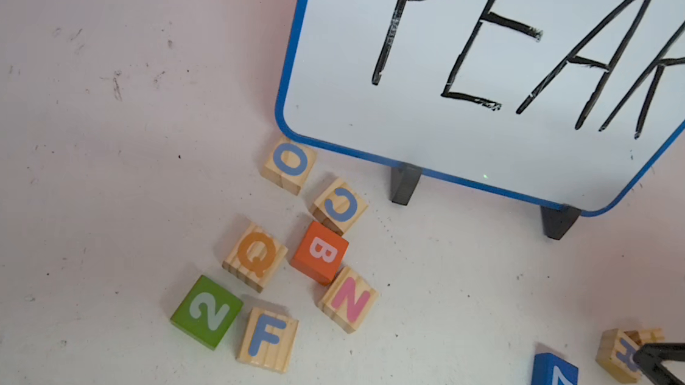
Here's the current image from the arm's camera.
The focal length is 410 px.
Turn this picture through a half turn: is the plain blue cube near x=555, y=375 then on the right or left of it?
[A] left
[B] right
A
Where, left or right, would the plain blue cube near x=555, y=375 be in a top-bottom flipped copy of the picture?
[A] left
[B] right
B
